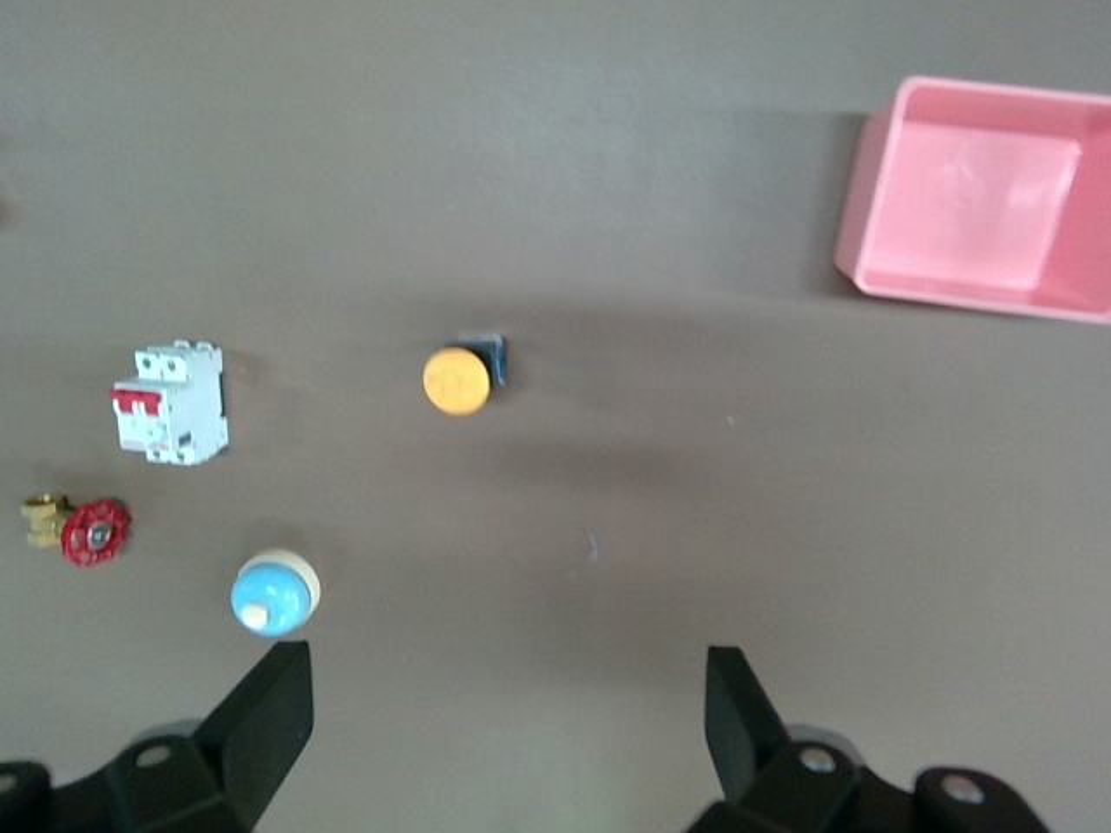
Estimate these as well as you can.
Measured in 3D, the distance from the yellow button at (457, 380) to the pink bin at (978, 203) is 34 centimetres.
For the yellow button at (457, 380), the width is 4 centimetres.
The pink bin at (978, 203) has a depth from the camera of 42 centimetres.
